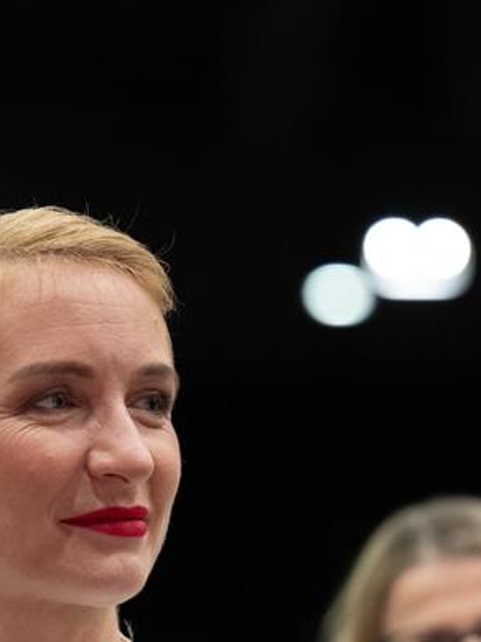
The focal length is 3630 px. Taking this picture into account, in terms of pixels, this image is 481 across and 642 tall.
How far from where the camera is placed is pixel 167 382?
308 centimetres

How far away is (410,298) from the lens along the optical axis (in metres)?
11.0

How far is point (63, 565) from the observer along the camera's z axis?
2.89 m

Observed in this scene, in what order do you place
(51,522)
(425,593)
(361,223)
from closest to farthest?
(51,522), (425,593), (361,223)

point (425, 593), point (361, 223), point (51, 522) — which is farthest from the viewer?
point (361, 223)

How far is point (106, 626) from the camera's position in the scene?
3081mm

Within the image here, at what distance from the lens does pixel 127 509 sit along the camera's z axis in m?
2.91

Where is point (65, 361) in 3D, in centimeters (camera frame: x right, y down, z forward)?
(-14, 3, 298)

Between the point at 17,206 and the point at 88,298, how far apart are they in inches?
272

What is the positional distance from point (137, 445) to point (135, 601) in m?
7.39

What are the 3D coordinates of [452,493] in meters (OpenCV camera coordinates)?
(0.65, 0.53, 11.12)

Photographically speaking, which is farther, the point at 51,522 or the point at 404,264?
the point at 404,264

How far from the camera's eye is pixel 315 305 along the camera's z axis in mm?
10671

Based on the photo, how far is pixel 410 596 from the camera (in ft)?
16.5

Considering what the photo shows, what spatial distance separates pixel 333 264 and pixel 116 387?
302 inches

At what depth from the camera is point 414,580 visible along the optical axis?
5.07 meters

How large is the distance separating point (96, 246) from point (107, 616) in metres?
0.34

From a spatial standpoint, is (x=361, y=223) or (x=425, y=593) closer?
(x=425, y=593)

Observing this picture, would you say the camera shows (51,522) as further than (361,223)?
No

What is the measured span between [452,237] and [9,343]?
7634mm

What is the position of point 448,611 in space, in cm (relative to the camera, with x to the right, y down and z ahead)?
(28, 40, 497)

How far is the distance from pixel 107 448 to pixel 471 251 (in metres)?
7.76

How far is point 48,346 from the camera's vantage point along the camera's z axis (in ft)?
9.84
